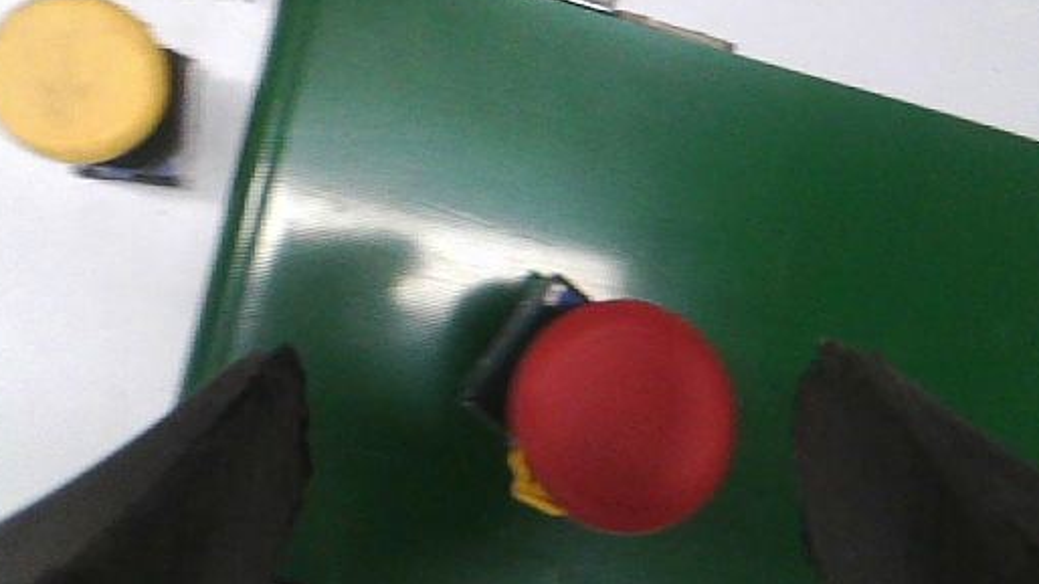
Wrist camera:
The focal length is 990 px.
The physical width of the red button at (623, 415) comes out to 3.9 cm.
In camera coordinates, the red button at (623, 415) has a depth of 16.3 cm.
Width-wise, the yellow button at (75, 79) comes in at 3.9 cm.
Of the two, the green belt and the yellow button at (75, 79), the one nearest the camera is the yellow button.
